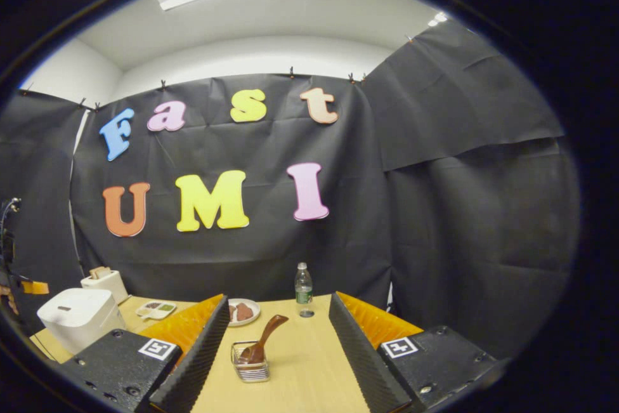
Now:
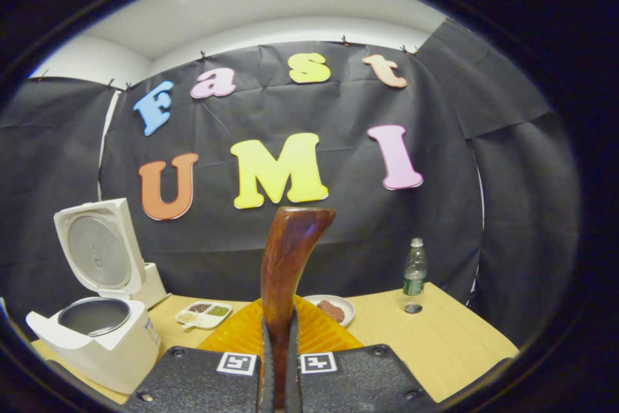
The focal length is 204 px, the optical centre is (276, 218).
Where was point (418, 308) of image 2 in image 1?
[311, 313]
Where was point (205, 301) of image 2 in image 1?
[157, 301]
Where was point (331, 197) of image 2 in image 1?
[251, 225]
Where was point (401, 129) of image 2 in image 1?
[317, 166]
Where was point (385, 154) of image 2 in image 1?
[298, 190]
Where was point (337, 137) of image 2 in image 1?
[261, 175]
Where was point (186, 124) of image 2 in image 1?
[142, 155]
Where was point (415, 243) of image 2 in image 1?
[300, 266]
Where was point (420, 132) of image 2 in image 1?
[336, 168]
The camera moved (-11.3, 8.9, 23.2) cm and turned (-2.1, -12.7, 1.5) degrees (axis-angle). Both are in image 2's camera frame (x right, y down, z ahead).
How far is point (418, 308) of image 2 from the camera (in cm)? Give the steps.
Same point in image 1: (311, 313)
Lens distortion: too large to triangulate
Depth ≈ 42.5 cm
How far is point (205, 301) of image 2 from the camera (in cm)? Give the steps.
Same point in image 1: (157, 301)
Lens distortion: too large to triangulate
Depth ≈ 65.7 cm
